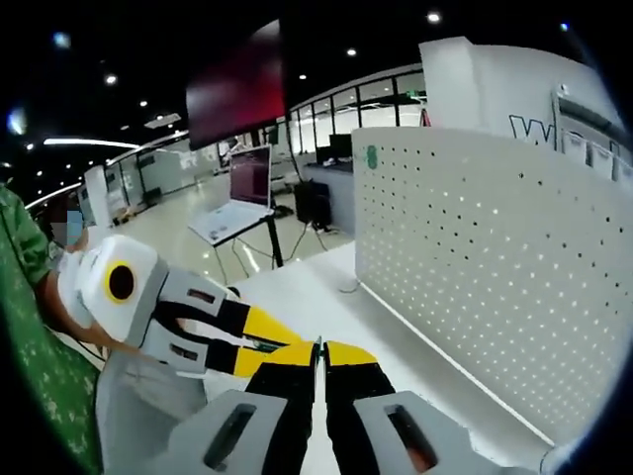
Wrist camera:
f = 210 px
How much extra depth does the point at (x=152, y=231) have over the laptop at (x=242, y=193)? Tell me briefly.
Looks like 2.66 m.
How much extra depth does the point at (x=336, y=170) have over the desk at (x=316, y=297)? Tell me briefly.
Looks like 1.83 m.
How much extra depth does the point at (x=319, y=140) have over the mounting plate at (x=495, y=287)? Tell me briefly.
Looks like 4.73 m.
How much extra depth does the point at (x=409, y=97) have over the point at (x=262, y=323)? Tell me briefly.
Looks like 2.58 m.
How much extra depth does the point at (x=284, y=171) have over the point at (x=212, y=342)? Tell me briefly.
Looks like 4.46 m.
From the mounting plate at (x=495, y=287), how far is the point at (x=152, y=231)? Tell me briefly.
Somewhere around 5.09 m.
